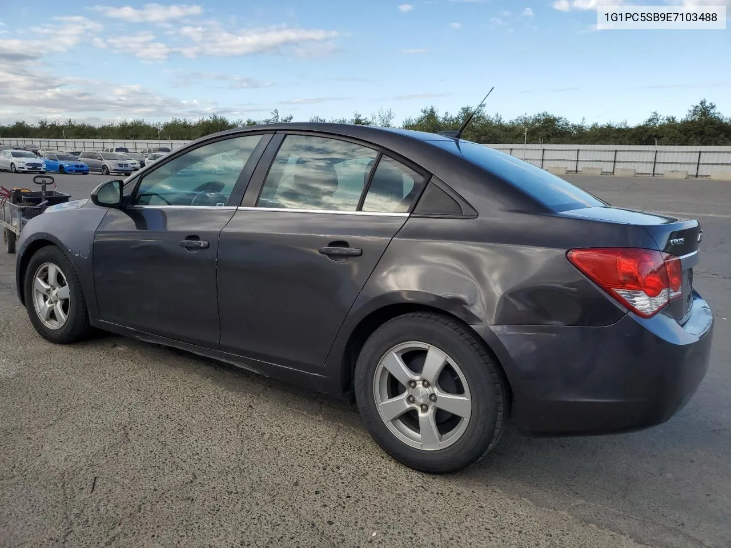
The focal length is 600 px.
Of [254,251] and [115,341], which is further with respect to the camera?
[115,341]

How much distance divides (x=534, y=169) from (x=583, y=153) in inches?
1656

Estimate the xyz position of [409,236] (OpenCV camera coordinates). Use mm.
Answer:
(208, -178, 2807)

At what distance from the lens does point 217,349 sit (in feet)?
11.5

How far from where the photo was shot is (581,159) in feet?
139

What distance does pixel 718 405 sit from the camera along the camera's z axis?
12.1ft

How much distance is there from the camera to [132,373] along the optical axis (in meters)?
3.97

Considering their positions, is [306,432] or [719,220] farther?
[719,220]

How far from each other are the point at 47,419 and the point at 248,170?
1770 millimetres

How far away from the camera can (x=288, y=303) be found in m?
3.13

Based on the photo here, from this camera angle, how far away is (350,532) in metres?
2.37

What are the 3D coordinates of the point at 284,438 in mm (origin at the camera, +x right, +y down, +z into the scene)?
(-426, 863, 3131)

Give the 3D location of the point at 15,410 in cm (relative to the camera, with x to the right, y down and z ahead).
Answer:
(-198, 77, 338)

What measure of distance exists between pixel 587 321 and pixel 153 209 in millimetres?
2754

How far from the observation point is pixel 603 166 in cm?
4178

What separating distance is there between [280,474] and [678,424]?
2299 millimetres

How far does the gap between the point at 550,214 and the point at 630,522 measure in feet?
4.35

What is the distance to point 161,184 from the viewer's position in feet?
13.0

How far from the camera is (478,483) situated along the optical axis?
2.77m

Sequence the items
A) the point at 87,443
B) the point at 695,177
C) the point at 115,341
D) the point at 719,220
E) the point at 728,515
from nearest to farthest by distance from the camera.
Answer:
the point at 728,515 < the point at 87,443 < the point at 115,341 < the point at 719,220 < the point at 695,177

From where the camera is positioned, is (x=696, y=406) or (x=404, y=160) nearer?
(x=404, y=160)

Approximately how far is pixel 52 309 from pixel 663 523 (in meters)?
4.11

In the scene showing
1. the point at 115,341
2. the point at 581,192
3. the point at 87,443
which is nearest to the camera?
the point at 87,443
